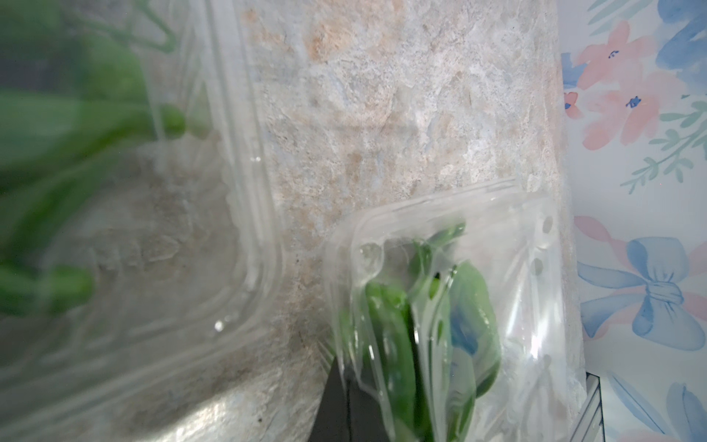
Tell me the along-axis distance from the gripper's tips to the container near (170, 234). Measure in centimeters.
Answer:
1.9
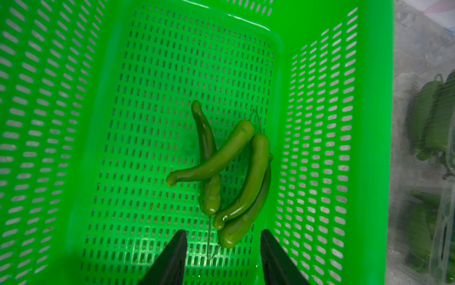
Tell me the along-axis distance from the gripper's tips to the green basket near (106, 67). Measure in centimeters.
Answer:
11.2
